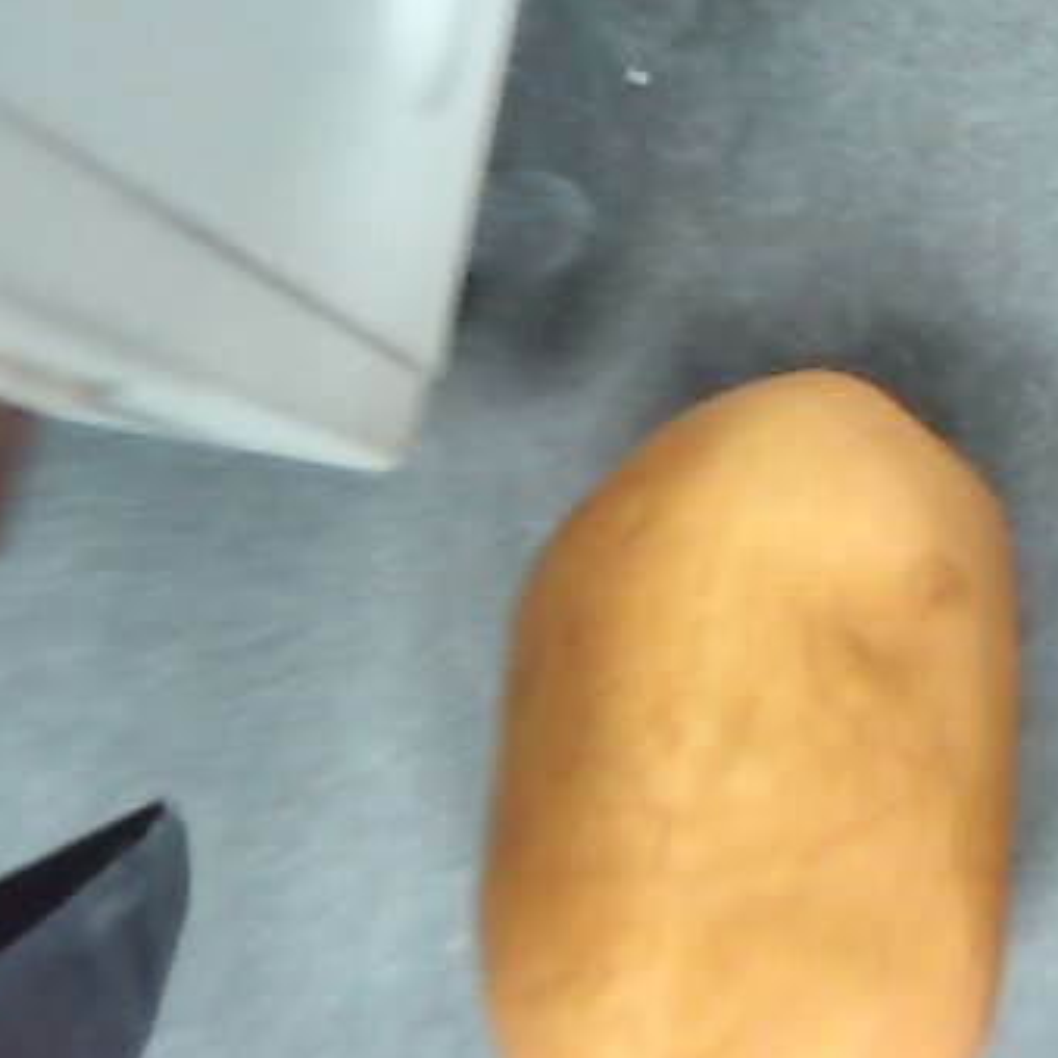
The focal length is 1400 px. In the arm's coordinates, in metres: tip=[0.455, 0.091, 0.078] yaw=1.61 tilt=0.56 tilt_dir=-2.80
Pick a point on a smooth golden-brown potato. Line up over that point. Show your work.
Smooth golden-brown potato: pixel (750, 806)
Going straight down, the gripper lands at: (698, 837)
Offset right in the image ≈ 0.005 m
Offset up in the image ≈ 0.003 m
Image right, in the arm's axes = (cos(yaw), sin(yaw)) = (cos(1.61), sin(1.61)) = (-0.039, 0.999)
Image up, in the arm's axes = (-sin(yaw), cos(yaw)) = (-0.999, -0.039)
Move = offset right · image right + offset up · image up = 0.005 · (-0.039, 0.999) + 0.003 · (-0.999, -0.039) = (-0.003, 0.005) m
Target = tip + move = (0.455, 0.091) + (-0.003, 0.005) = (0.452, 0.096) m
Length of the move = √((-0.003)² + 0.005²) = 0.006 m
Lined up before moving (within 0.02 m)? 0.006 < 0.02, so yes
